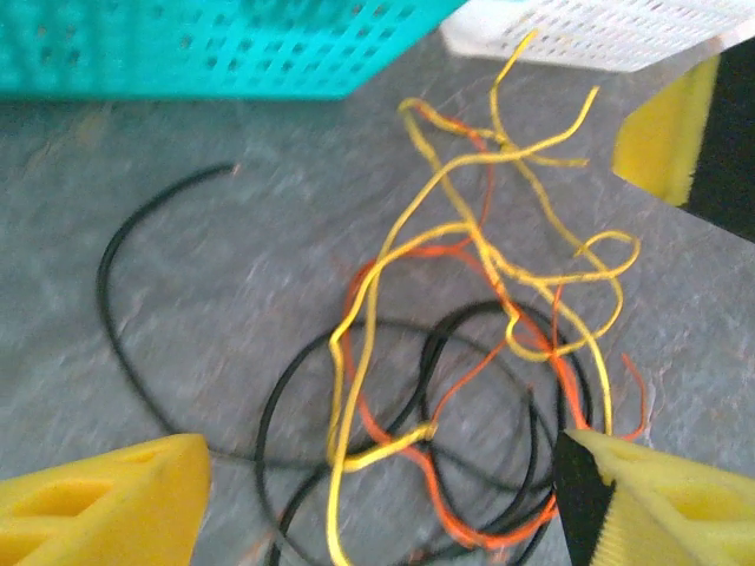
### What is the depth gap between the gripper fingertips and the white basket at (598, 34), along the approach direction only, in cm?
25.4

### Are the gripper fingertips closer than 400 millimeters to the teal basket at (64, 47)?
Yes.

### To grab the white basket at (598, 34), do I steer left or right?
right

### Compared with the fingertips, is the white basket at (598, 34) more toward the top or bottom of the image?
Top.

